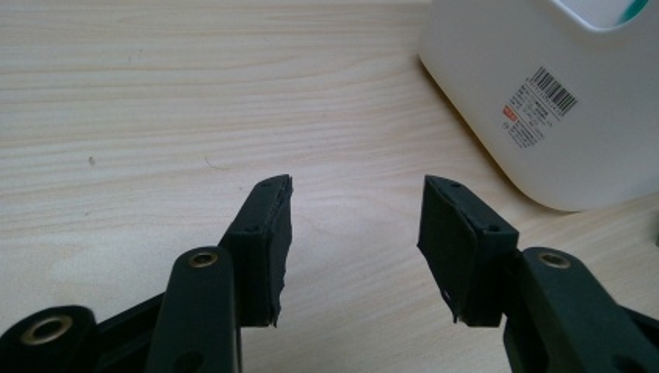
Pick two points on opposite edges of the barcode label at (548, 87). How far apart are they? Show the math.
Real span ≈ 2.3 cm
Edge pixels: (535, 74), (570, 109)
Span in the image = √((570 − 535)² + (109 − 74)²) = 49 px
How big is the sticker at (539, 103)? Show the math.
Real span ≈ 3.4 cm
Edge pixels: (510, 136), (560, 82)
Span in the image = √((560 − 510)² + (136 − 82)²) = 74 px
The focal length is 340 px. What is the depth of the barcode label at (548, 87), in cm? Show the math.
Depth = focal length × real span ÷ span in the image = 340 × 2.3 ÷ 49 = 16.0 cm
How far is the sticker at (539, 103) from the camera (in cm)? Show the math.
Depth = focal length × real span ÷ span in the image = 340 × 3.4 ÷ 74 = 15.6 cm
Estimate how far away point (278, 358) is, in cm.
12.4
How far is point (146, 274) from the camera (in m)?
0.13
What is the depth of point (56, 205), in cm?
14.1
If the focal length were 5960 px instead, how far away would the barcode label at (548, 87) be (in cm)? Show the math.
Depth = focal length × real span ÷ span in the image = 5960 × 2.3 ÷ 49 = 279.8 cm
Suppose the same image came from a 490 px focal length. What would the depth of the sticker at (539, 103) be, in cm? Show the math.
Depth = focal length × real span ÷ span in the image = 490 × 3.4 ÷ 74 = 22.5 cm
